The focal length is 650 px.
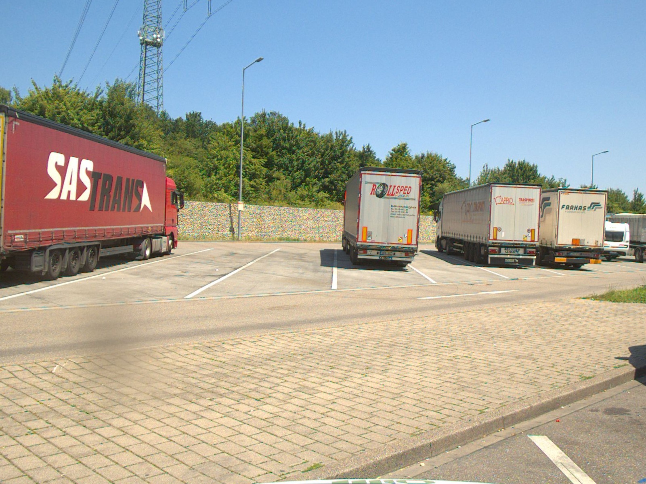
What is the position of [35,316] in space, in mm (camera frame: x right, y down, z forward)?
(-5071, 1246, 11728)

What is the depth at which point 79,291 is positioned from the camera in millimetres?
15915

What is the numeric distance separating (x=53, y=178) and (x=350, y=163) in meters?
45.2

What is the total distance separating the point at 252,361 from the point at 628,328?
6.44 meters

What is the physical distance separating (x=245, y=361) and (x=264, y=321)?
391 cm

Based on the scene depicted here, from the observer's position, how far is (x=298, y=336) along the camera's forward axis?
8817 millimetres

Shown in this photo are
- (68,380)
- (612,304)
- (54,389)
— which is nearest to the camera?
(54,389)

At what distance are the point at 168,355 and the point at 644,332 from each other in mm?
7266

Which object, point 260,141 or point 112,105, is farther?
point 260,141

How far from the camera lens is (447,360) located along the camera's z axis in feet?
24.6

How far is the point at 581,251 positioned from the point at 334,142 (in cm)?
3263

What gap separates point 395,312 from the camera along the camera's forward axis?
12802 millimetres

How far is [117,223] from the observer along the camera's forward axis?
22.4 meters

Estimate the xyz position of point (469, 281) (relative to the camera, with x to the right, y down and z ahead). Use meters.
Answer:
(5.27, 1.36, 23.28)

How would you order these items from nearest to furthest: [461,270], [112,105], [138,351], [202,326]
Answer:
[138,351], [202,326], [461,270], [112,105]

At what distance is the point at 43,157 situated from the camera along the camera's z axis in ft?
55.0

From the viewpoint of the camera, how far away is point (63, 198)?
710 inches

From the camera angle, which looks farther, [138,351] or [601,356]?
[601,356]

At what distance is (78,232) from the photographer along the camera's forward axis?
62.7 feet

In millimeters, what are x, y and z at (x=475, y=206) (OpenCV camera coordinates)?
(8279, -1824, 35194)

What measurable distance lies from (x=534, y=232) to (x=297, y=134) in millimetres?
30119

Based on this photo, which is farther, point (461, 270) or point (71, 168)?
point (461, 270)

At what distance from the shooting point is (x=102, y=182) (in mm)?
20792
